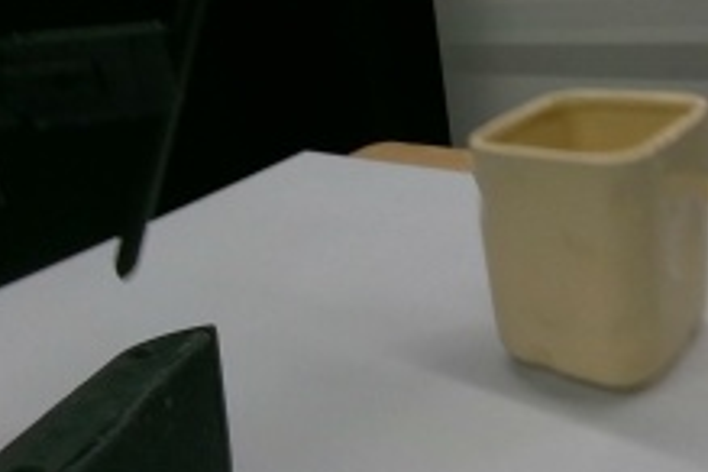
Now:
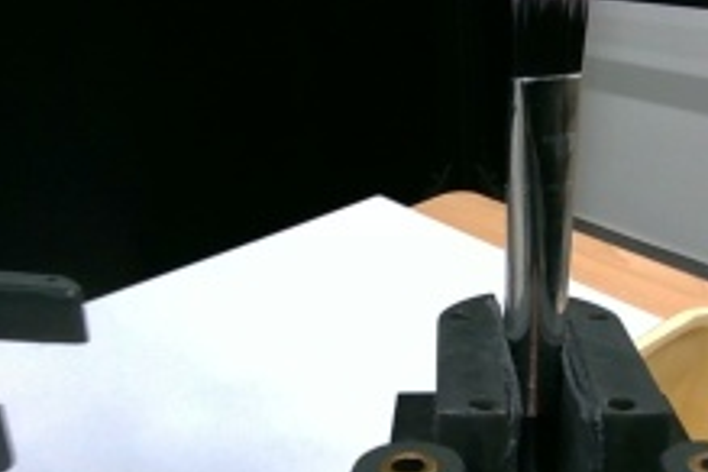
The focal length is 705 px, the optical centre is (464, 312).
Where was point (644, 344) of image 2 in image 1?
[517, 118]
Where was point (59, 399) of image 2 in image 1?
[51, 327]
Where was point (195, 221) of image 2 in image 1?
hidden
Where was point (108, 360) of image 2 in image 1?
[87, 297]
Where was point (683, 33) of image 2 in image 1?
[567, 8]
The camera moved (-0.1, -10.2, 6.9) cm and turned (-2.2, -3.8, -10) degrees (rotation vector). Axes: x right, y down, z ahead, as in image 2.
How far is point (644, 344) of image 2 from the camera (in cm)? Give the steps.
Match in image 1: (517, 118)
Lens distortion: small
Without the rotation = (517, 118) rotated by (2.2, 3.8, 10) degrees = (601, 103)
Disparity in y = 103 - 344 = -241 px
Pixels from centre = 103 - 312 = -209 px
Depth = (focal length * move down - pixels from centre * move ahead) / disparity = (705 * (-10.2) - (-209) * 6.9) / (-241) = (-7191 - (-1442.1)) / (-241) = -5748.9 / (-241) = 23.9 cm
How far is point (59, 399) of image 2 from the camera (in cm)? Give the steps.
Match in image 1: (51, 327)
Lens distortion: small
Without the rotation = (51, 327) rotated by (2.2, 3.8, 10) degrees = (116, 234)
Disparity in y = 234 - 399 = -165 px
Pixels from centre = 234 - 312 = -78 px
Depth = (focal length * move down - pixels from centre * move ahead) / disparity = (705 * (-10.2) - (-78) * 6.9) / (-165) = (-7191 - (-538.2)) / (-165) = -6652.8 / (-165) = 40.3 cm
